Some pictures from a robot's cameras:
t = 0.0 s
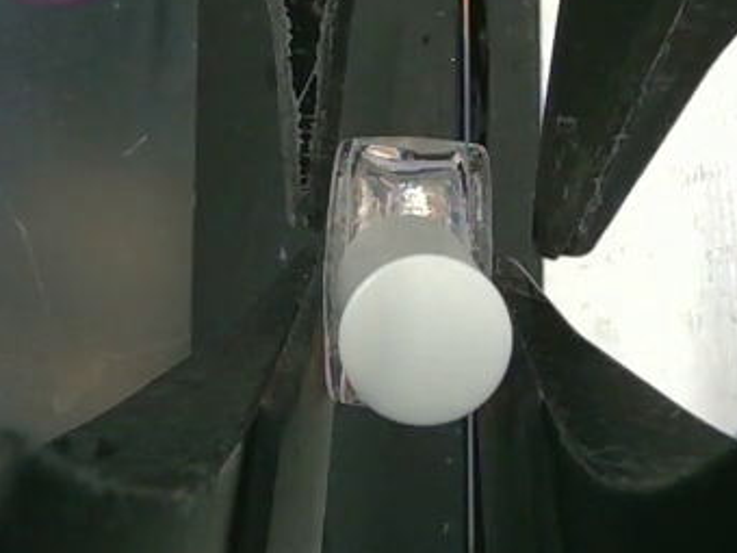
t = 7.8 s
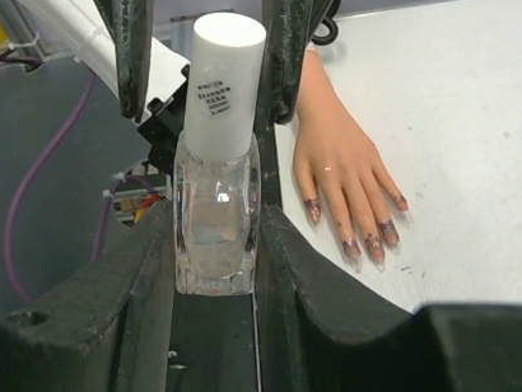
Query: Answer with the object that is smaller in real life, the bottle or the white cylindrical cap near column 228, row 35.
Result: the white cylindrical cap
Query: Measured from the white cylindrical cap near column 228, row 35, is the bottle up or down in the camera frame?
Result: down
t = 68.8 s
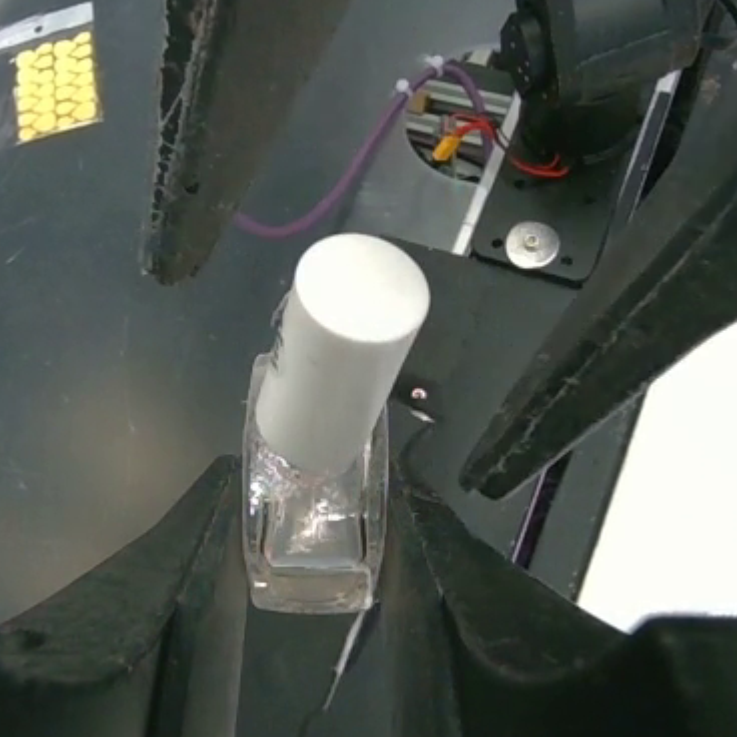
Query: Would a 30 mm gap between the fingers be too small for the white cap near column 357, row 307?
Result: no
